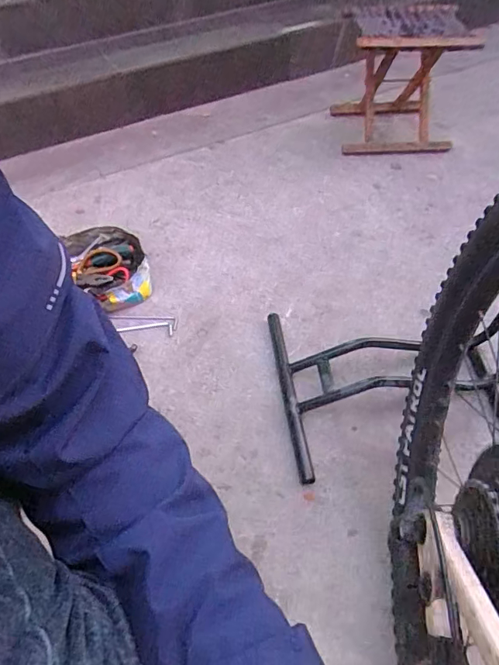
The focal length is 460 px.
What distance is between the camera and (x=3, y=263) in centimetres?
23.5

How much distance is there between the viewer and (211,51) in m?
1.441

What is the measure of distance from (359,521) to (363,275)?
0.516 m

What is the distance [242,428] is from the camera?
2.639ft

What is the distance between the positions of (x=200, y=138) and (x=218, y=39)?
0.349 meters

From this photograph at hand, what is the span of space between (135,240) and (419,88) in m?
0.820

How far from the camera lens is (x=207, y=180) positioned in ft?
4.074

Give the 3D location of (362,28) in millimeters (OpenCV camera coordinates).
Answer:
(262, -706, 1061)

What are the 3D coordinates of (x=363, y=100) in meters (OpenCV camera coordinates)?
(0.310, -0.630, 1.241)

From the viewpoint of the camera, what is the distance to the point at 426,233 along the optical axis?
103.4 centimetres

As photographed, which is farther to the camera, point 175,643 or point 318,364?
point 318,364

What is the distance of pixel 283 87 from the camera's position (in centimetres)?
142.6

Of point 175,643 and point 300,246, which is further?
point 300,246

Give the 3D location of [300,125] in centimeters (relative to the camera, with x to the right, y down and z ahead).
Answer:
(15.2, -62.0, 136.8)

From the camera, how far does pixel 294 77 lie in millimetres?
1457

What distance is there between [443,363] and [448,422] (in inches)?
8.73

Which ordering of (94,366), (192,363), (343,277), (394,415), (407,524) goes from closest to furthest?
(94,366) < (407,524) < (394,415) < (192,363) < (343,277)

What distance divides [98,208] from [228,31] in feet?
2.408

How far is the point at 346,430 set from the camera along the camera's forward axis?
2.587 feet

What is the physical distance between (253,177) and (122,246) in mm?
413

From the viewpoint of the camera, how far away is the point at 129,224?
1164mm

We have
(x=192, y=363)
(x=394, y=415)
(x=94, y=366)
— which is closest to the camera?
(x=94, y=366)

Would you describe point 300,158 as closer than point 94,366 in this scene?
No
